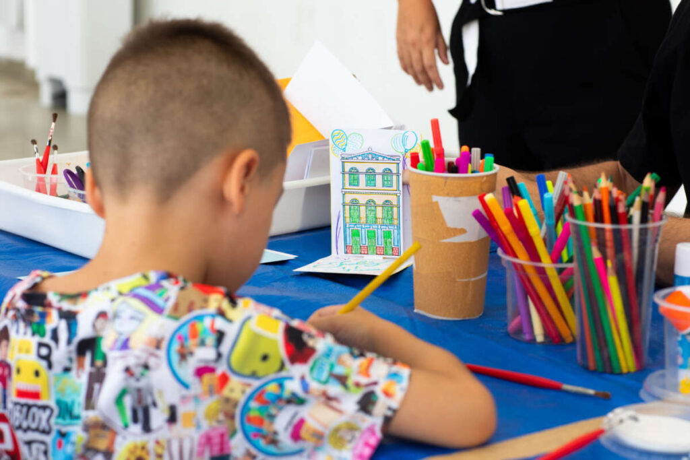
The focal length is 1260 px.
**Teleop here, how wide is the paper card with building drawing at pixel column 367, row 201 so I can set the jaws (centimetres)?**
8.5 centimetres

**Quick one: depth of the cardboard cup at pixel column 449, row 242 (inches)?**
45.4 inches

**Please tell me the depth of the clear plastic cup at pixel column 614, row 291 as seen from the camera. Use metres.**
1.018 metres

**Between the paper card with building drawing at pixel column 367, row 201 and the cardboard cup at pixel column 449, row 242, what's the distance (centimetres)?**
23.8 centimetres

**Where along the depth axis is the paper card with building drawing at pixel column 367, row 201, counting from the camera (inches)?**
54.2 inches

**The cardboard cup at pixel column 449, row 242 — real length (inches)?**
5.8 inches

